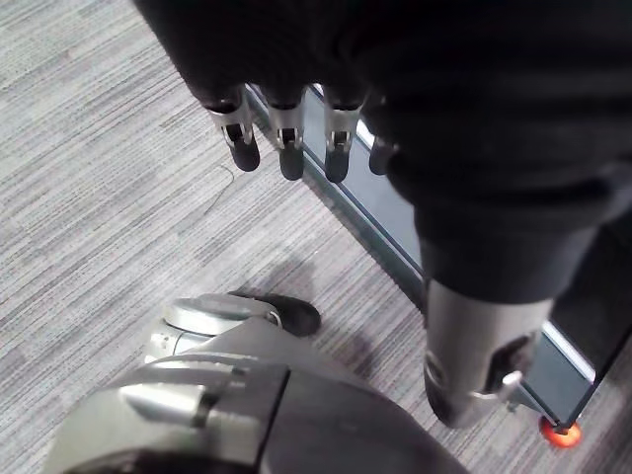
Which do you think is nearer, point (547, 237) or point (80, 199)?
point (547, 237)

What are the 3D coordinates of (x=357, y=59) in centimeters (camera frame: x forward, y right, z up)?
(6.1, 0.7, 3.8)

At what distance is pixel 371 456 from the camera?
0.123 meters

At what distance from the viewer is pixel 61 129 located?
1.932 ft

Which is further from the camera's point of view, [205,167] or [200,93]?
[205,167]

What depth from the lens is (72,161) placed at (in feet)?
1.901

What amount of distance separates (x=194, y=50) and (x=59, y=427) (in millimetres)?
684

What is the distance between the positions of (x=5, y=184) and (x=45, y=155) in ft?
0.285

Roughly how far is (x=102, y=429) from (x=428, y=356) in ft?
0.501

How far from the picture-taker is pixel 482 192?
6.0cm

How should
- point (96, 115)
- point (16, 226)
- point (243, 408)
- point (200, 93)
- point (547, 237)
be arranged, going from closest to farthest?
point (547, 237) → point (200, 93) → point (243, 408) → point (16, 226) → point (96, 115)

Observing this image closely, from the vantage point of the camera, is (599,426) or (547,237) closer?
(547,237)

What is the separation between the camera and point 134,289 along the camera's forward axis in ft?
1.799

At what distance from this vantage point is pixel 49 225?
0.552 metres

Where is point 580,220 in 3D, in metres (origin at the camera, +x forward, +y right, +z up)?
(0.058, 0.049, 0.005)

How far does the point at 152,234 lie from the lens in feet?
1.870

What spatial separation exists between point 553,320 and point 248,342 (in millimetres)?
452

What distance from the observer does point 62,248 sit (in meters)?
0.548

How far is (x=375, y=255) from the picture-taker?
0.604 m

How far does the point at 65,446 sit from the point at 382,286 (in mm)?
512

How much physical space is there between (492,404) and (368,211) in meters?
0.394

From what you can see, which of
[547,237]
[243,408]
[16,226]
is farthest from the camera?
[16,226]

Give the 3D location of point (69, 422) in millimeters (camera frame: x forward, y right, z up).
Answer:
(165, -142, -98)
